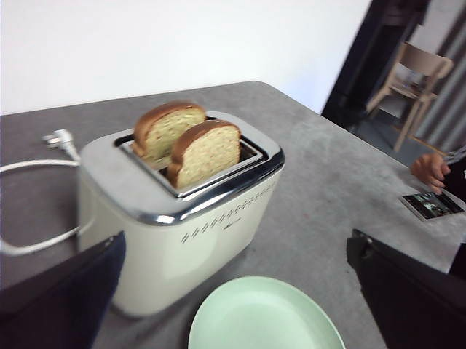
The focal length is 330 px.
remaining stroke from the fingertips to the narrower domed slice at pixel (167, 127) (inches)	10.7
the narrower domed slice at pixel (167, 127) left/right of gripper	left
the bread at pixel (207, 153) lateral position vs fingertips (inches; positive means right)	-1.4
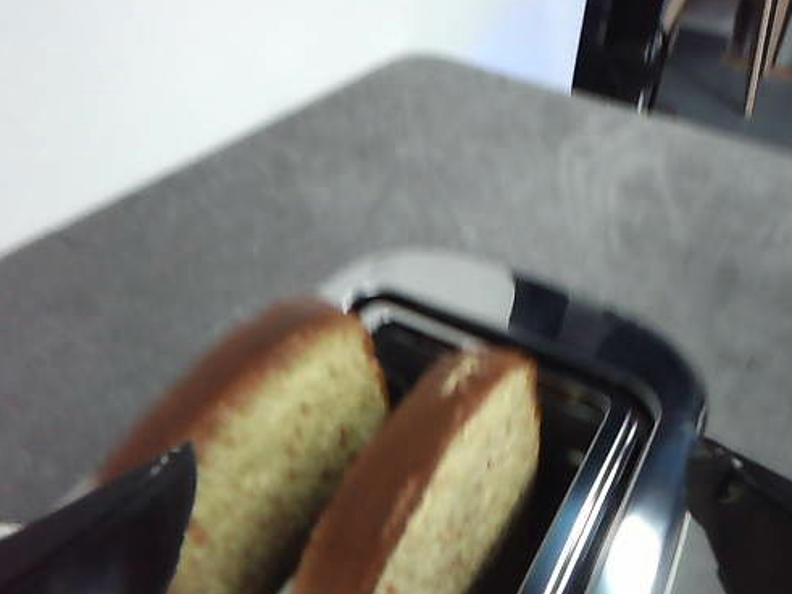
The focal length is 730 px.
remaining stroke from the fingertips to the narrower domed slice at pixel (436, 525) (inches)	1.5
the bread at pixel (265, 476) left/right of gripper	left
